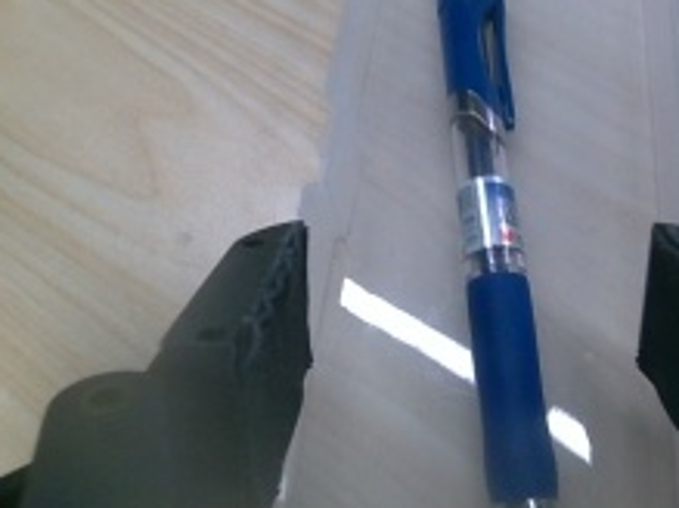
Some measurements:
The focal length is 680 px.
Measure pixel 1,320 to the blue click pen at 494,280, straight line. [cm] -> 10.3 centimeters
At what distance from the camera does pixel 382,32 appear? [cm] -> 16.8 centimeters
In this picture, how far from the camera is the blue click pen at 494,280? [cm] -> 12.1 centimeters
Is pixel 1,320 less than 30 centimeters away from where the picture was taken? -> yes
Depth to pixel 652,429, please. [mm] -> 115 millimeters
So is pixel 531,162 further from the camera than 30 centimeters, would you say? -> no
